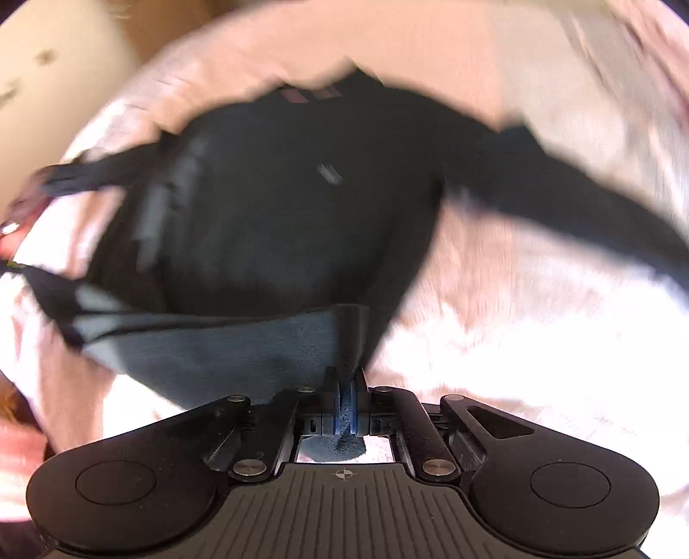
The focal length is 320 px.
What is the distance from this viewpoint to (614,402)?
178 millimetres

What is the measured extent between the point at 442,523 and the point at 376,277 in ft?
0.697

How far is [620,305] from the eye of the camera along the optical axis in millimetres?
202

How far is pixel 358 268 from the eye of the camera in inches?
9.77

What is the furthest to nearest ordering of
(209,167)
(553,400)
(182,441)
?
(209,167)
(553,400)
(182,441)

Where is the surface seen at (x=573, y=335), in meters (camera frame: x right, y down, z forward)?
(0.178, 0.029, 0.207)

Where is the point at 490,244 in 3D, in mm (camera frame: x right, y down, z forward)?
(118, -46, 245)

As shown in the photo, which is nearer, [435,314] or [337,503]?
[337,503]

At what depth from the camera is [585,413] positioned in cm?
18.2

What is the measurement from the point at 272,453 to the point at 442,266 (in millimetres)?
216

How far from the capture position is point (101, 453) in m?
0.051

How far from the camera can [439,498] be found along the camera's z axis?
48 millimetres

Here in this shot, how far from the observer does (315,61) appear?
1.202 ft

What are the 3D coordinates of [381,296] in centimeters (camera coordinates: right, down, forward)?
(2.5, -0.2, 24.5)

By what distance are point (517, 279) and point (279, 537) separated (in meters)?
0.248

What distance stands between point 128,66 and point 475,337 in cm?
119.3

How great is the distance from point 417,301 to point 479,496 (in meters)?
0.202

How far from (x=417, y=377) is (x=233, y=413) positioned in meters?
0.166

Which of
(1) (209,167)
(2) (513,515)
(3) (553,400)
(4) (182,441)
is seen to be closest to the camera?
(2) (513,515)

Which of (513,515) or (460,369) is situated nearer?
(513,515)

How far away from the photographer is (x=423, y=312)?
23.9 centimetres

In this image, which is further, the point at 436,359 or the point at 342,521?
the point at 436,359

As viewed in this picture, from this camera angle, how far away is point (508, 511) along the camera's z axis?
4.2 cm
